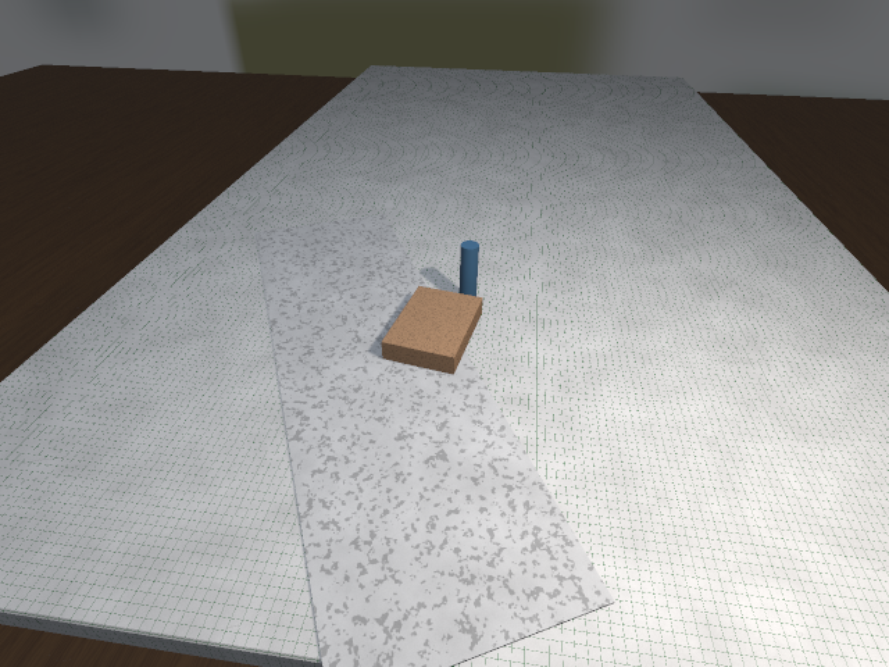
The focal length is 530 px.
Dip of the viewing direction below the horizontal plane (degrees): 38 deg
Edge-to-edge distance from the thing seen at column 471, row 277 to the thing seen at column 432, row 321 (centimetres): 1.0 cm
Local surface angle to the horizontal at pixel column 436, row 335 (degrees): 0 deg
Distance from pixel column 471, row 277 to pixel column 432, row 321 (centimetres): 8.6 cm
